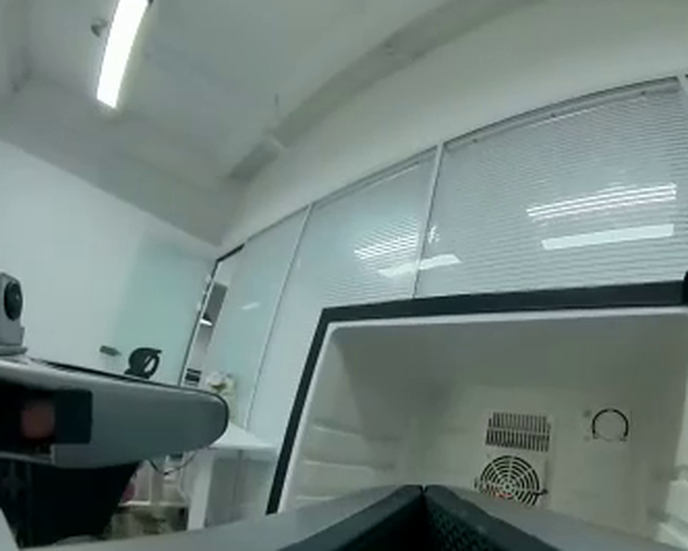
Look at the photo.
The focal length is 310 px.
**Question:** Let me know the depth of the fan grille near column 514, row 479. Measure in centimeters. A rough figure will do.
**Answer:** 30

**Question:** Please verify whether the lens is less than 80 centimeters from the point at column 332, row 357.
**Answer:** Yes

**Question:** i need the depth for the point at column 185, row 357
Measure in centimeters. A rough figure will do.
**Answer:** 340

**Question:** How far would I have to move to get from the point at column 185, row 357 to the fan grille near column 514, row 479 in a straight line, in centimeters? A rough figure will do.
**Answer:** 374

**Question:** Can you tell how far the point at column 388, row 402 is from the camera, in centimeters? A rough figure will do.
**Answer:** 41

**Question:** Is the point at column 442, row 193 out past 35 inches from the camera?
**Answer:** Yes

